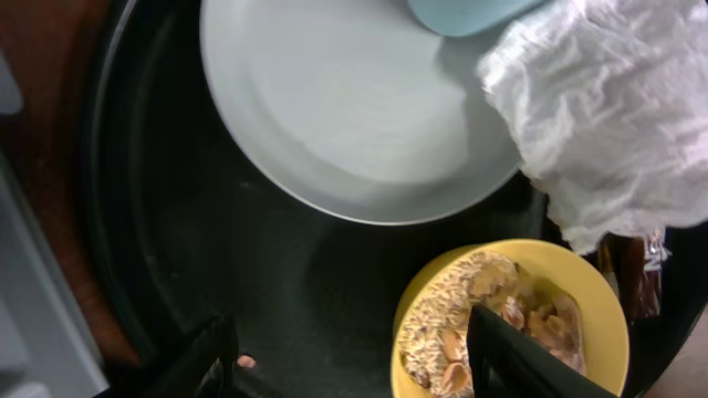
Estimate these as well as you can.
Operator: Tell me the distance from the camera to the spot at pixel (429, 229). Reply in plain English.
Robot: It's roughly 21 cm from the lens.
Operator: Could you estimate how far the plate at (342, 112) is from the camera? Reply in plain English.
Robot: About 20 cm from the camera.
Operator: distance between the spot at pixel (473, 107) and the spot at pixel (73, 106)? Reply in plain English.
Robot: Straight line: 22 cm.
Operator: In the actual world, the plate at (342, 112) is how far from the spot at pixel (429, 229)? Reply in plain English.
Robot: They're about 8 cm apart.
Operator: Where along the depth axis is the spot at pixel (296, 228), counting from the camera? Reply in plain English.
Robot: 20 cm or so.
